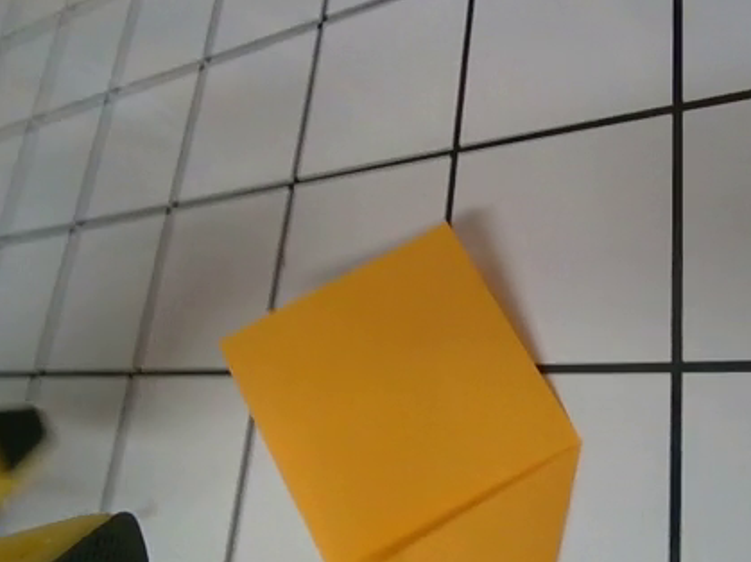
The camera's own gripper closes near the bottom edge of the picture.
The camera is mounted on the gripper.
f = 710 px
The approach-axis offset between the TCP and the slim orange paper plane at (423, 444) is 140 mm.
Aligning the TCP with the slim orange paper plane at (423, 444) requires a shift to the left.
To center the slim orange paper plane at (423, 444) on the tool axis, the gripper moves 19 mm left and 96 mm down.
